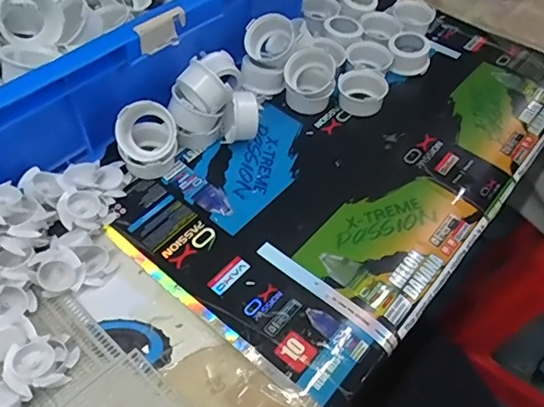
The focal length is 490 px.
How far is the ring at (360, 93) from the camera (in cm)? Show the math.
Edge pixels: (338, 89), (389, 89)
Real size ≈ 5.7 cm
Size in pixels = 389 − 338 = 51 px
Depth = focal length × real size ÷ size in pixels = 490 × 5.7 ÷ 51 = 54.8 cm
